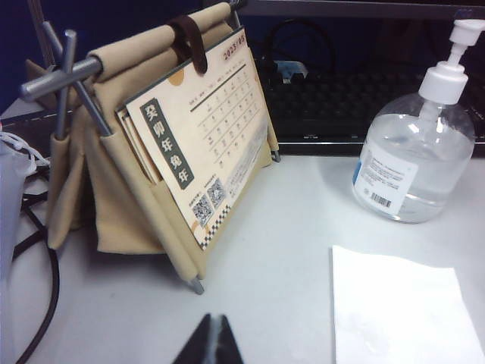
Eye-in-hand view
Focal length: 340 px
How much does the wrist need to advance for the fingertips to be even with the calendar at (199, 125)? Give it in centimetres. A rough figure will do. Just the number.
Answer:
18
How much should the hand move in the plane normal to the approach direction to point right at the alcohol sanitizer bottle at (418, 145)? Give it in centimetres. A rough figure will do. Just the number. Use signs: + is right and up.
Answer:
+15, -3
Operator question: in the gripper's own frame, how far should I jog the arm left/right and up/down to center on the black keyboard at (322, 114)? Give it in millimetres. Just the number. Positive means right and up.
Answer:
+91, -44
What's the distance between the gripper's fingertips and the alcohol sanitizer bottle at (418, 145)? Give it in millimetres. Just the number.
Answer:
249
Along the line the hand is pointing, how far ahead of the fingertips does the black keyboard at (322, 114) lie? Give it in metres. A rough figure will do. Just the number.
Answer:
0.32
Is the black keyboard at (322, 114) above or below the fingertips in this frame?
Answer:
above
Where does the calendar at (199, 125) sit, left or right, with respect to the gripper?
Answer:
left
